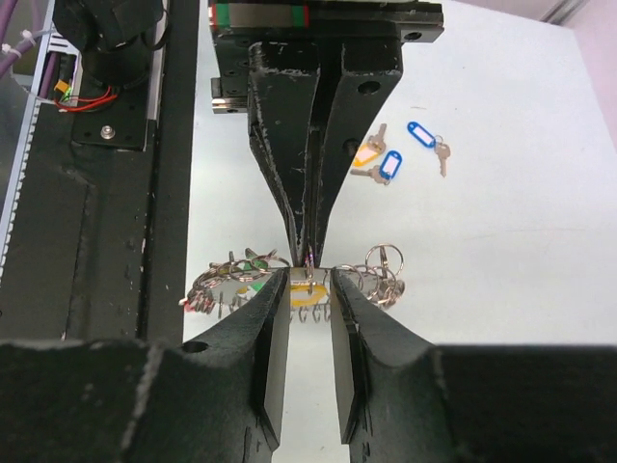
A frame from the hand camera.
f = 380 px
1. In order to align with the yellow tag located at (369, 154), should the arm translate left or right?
right
